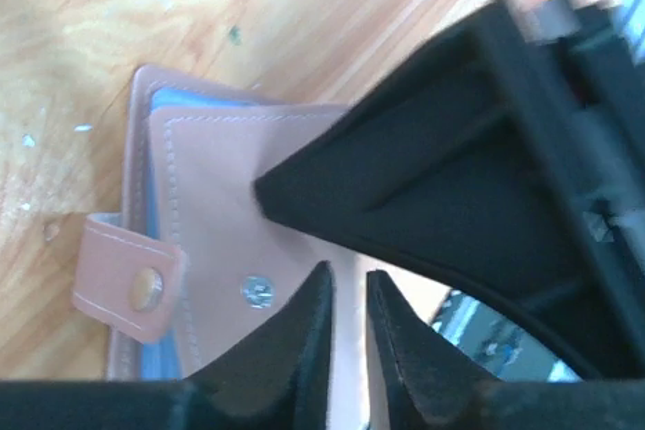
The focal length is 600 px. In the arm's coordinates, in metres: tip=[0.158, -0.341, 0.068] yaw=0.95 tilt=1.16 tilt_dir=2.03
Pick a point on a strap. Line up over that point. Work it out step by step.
Strap: pixel (129, 277)
Spot straight below the gripper: (217, 271)
Error right in the image ≈ -0.041 m
Error up in the image ≈ 0.000 m
Image right, in the arm's axes = (cos(yaw), sin(yaw)) = (cos(0.95), sin(0.95)) = (0.582, 0.813)
Image up, in the arm's axes = (-sin(yaw), cos(yaw)) = (-0.813, 0.582)
Move = error right * image right + error up * image up = -0.041 * (0.582, 0.813) + 0.000 * (-0.813, 0.582) = (-0.024, -0.033) m
Target = tip + move = (0.158, -0.341) + (-0.024, -0.033) = (0.134, -0.374) m
Length of the move = sqrt((-0.024)^2 + (-0.033)^2) = 0.041 m
Lined up before the move (within 0.02 m)? 0.041 >= 0.02, so no
